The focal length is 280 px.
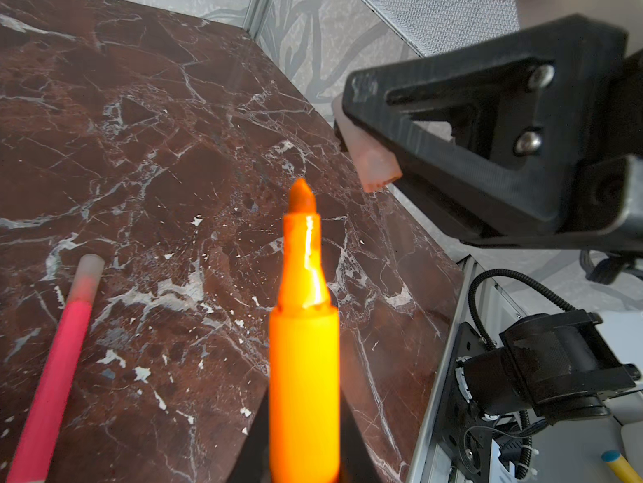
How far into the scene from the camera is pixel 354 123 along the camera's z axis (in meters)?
0.102

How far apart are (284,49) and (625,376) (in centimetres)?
77.8

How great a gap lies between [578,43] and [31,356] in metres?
0.300

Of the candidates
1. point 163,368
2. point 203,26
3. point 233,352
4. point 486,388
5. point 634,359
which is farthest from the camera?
point 203,26

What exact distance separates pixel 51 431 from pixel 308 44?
73.3 centimetres

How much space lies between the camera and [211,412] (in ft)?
0.667

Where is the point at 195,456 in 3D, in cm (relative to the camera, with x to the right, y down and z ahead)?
(-8.6, 13.6, 18.5)

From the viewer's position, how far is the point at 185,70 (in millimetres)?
415

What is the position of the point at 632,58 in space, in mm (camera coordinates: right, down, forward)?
(99, -55, 94)

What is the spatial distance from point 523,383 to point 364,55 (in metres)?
0.597

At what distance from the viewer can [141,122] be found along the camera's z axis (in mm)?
313

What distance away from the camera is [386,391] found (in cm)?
30.4

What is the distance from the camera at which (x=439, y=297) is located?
1.524ft

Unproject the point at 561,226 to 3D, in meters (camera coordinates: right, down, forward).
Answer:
(0.077, -0.005, 0.094)

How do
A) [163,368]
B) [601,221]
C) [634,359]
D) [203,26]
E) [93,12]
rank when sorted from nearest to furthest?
[601,221], [163,368], [634,359], [93,12], [203,26]

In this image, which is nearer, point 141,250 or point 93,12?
point 141,250

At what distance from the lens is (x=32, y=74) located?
26.7cm

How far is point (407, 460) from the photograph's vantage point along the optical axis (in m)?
0.274

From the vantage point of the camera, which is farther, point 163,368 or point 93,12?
point 93,12

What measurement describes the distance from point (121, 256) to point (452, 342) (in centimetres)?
42.4

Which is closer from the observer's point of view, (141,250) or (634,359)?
(141,250)

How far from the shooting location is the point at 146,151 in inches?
11.64

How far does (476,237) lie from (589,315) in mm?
268
